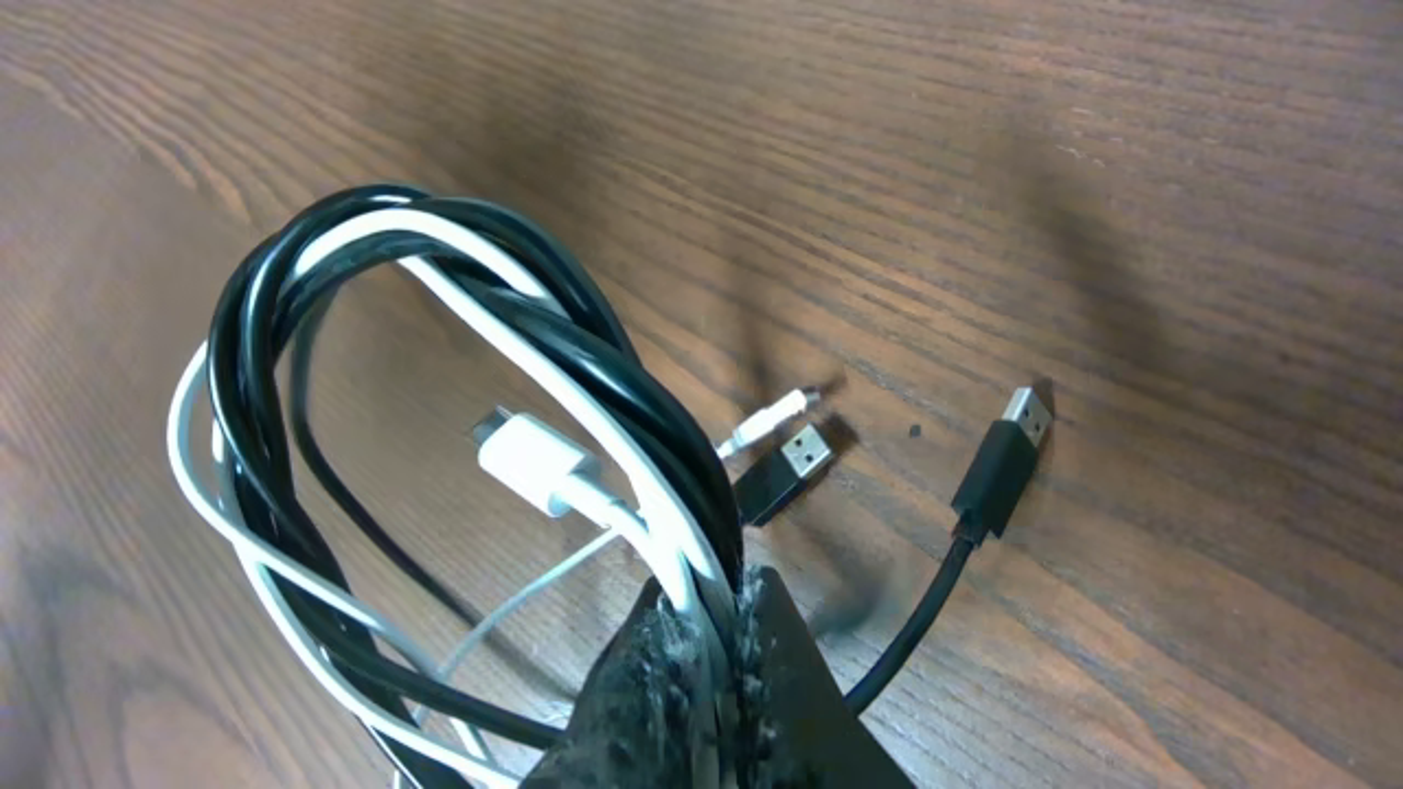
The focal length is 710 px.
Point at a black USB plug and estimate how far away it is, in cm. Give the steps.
Location: (1005, 459)
Edges: (966, 537), (1037, 399)
Apparent span = sqrt((1037 - 966)**2 + (537 - 399)**2) = 155 px
True span ~ 4.2 cm
Distance = focal length * true span / apparent span = 710 * 4.2 / 155 = 19.2 cm
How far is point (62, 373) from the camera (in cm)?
40.6
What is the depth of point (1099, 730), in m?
0.170
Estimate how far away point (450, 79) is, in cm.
31.7
